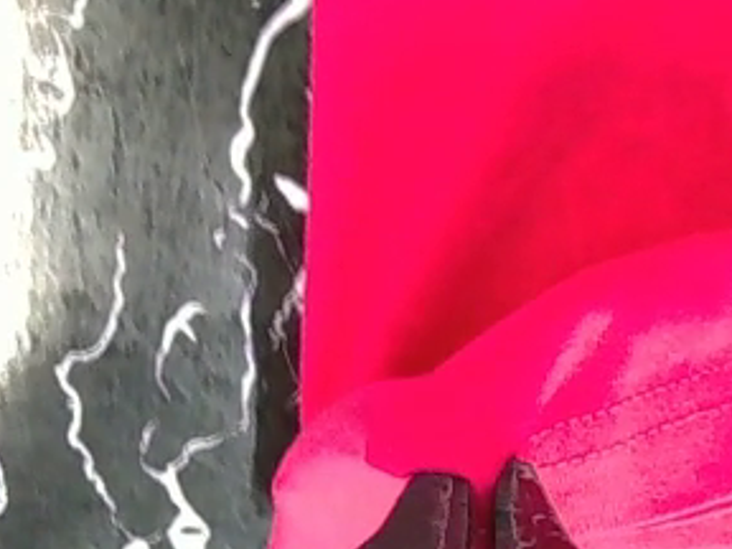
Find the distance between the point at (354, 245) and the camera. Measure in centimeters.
24.5

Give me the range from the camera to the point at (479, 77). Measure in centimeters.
23.0

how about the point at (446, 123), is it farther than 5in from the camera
yes

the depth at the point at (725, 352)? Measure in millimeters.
157

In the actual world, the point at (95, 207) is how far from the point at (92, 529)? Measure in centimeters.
9.6

